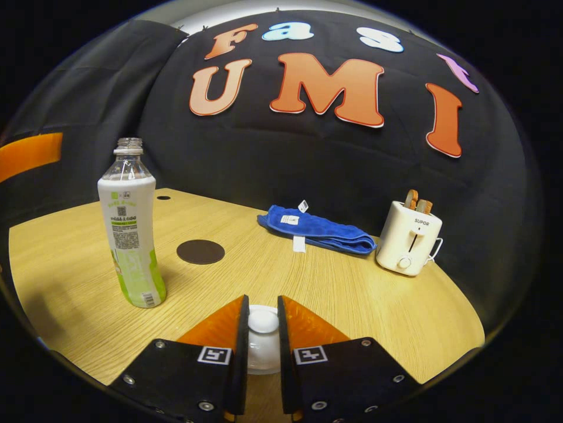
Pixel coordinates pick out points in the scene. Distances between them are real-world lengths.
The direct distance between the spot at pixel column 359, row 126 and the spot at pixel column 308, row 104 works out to 17.1 cm.
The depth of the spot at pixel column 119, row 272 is 12.8 cm.
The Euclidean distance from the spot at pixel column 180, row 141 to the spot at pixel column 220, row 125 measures 21.0 cm.
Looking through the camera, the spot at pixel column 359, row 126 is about 46.1 cm away.
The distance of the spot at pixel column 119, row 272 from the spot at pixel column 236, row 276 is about 18.0 cm.
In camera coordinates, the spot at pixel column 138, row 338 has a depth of 10.5 cm.
